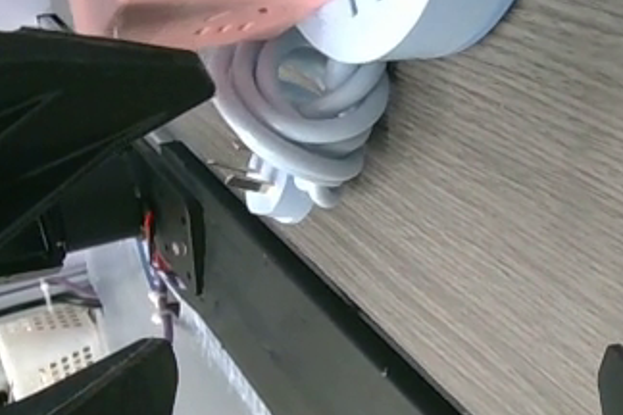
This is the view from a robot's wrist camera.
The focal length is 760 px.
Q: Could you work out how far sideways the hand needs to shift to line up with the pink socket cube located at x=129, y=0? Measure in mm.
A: 57 mm left
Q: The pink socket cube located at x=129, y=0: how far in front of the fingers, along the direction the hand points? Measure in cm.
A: 6.7 cm
